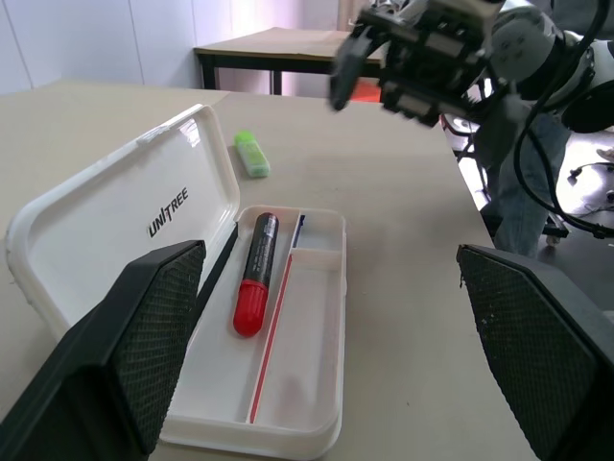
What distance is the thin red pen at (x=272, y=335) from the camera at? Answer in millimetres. Roughly 212 millimetres
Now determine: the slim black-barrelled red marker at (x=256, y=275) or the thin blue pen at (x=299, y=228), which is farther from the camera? The thin blue pen
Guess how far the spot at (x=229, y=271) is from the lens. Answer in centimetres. Roughly 26.0 centimetres
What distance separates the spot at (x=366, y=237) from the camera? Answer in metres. Roughly 0.311 metres
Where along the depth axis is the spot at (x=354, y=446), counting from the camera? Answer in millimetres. Roughly 163 millimetres
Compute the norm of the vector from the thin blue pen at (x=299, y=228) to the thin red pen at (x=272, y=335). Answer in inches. Roughly 4.4 inches
